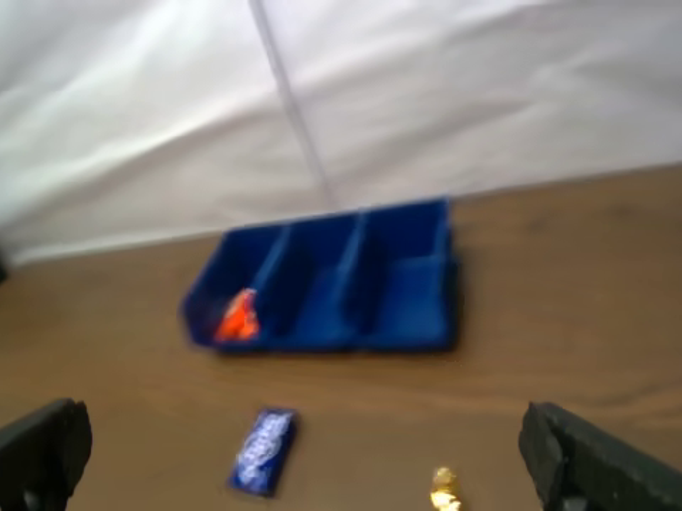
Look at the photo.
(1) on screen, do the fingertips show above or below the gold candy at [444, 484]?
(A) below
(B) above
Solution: B
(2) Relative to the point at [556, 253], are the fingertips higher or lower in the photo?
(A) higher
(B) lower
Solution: B
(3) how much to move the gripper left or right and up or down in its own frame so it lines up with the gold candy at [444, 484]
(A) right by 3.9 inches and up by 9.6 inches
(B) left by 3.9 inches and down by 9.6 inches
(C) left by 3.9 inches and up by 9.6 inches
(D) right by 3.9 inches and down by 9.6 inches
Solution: D
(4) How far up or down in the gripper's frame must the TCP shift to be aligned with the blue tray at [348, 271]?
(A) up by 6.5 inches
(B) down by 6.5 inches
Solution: B
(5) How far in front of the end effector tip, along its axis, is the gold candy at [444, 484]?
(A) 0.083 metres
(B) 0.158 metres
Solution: B
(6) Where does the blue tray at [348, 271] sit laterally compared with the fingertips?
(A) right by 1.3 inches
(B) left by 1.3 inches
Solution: A
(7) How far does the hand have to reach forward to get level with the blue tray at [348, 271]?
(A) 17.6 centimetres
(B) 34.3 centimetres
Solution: B
